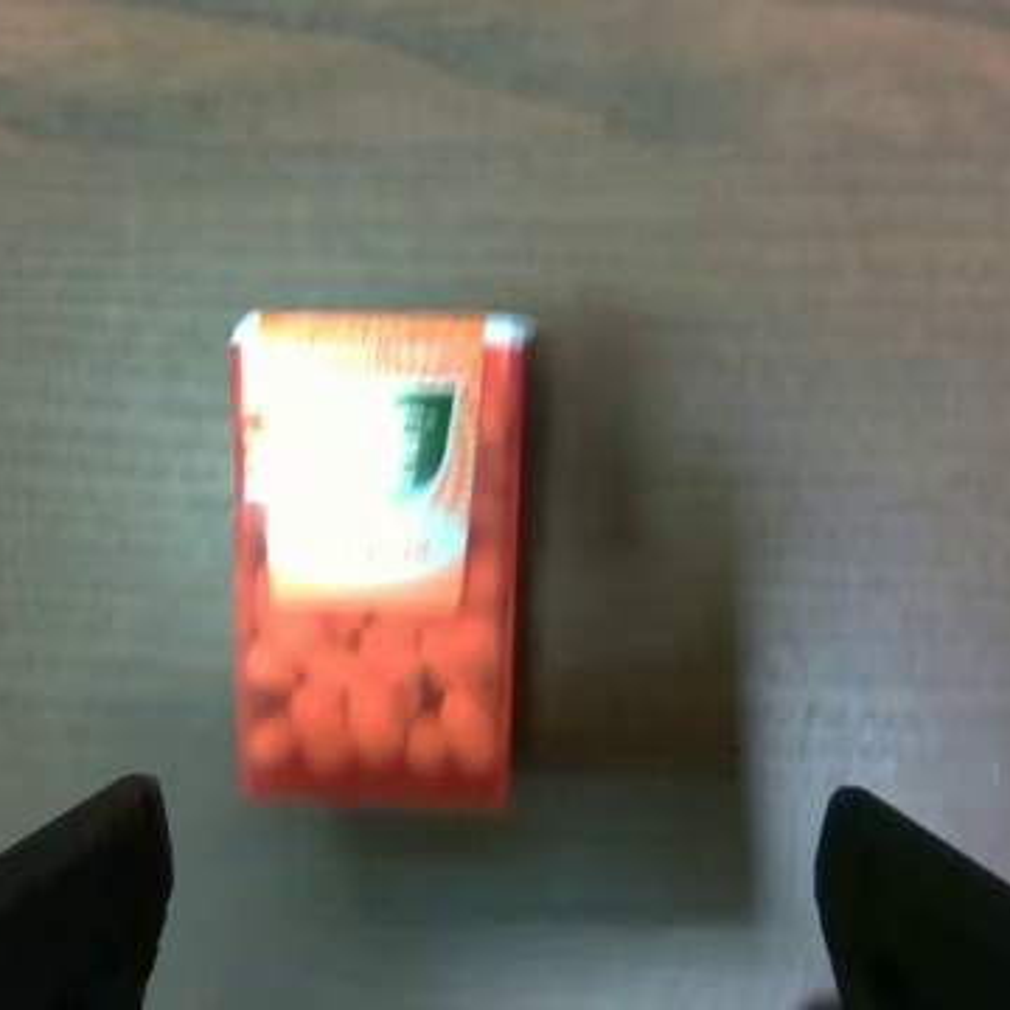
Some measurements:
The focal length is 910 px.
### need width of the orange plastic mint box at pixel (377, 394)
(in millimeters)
36 mm

